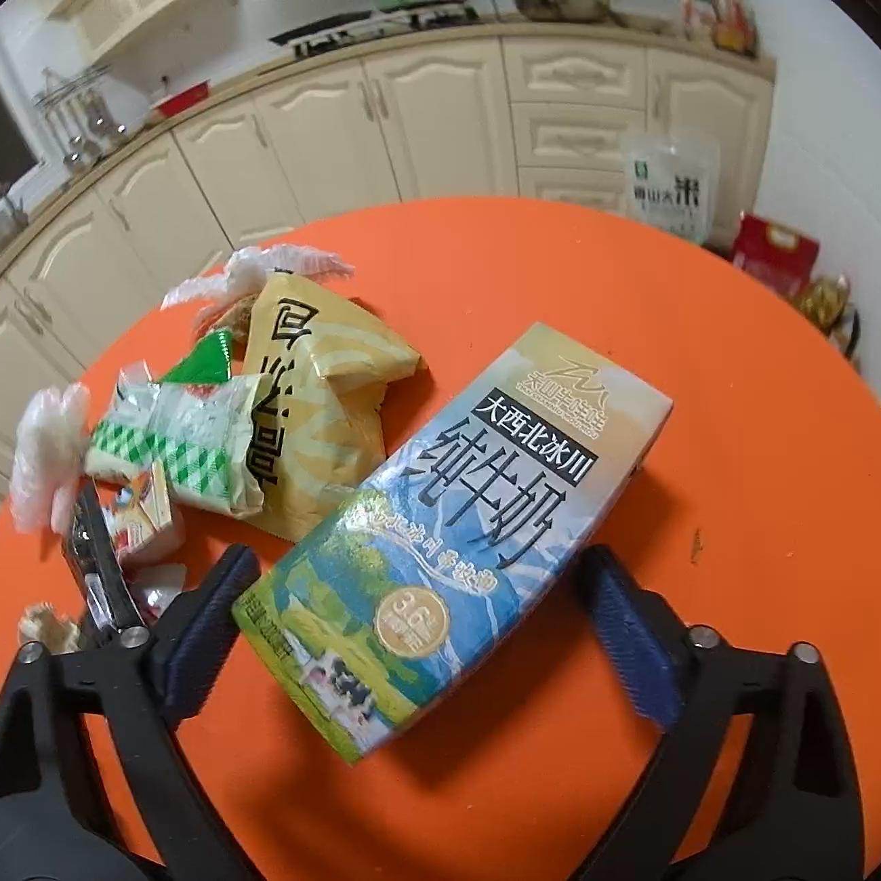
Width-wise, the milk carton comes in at 4.8 cm.
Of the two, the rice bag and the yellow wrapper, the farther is the rice bag.
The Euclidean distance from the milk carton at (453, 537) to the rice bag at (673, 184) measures 133.0 cm.
